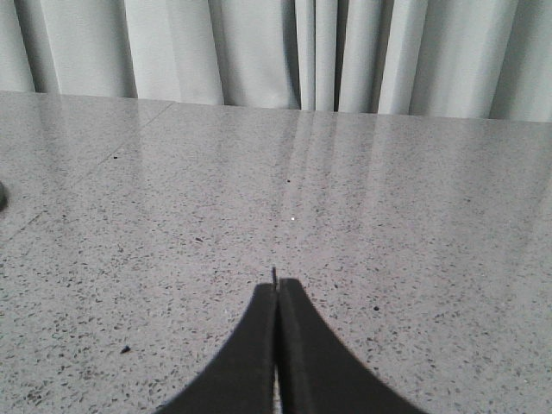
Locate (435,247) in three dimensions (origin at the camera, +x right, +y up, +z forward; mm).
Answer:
(108, -34, 294)

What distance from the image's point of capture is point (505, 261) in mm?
282

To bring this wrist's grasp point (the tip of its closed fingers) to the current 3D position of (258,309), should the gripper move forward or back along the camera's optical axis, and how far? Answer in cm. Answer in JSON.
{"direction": "back", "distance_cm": 2.1}

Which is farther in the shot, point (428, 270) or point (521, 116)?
point (521, 116)

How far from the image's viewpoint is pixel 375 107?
630 mm

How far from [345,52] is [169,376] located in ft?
1.69

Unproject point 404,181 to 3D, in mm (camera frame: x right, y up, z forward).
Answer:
(117, 15, 392)

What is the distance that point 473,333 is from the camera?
0.728 feet

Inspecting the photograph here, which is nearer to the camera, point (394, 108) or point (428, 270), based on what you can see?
point (428, 270)

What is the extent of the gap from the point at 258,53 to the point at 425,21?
23.2cm

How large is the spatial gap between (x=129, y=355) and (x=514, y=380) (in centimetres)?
17.9

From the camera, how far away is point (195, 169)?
400 millimetres

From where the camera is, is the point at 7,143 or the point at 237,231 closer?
the point at 237,231

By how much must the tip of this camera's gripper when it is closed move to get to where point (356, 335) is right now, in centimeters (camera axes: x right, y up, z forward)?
(3.9, -3.8, 10.0)

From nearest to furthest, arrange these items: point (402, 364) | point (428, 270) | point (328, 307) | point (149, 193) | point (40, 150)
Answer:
point (402, 364)
point (328, 307)
point (428, 270)
point (149, 193)
point (40, 150)

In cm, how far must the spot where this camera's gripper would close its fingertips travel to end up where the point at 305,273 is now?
14.6

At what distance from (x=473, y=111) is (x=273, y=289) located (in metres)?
0.58

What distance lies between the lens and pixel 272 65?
618 millimetres

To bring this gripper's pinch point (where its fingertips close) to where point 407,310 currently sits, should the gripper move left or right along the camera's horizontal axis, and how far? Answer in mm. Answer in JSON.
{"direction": "right", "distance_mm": 70}

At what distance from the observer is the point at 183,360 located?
0.655 feet

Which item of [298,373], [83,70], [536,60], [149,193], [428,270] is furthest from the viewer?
[83,70]

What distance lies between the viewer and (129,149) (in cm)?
44.0

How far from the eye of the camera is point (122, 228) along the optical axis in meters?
0.30

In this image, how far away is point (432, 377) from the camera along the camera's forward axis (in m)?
0.20

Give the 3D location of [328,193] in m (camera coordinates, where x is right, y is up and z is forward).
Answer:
(0.042, 0.004, 0.364)

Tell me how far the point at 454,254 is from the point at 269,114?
0.35 m

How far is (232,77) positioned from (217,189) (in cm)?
31.8
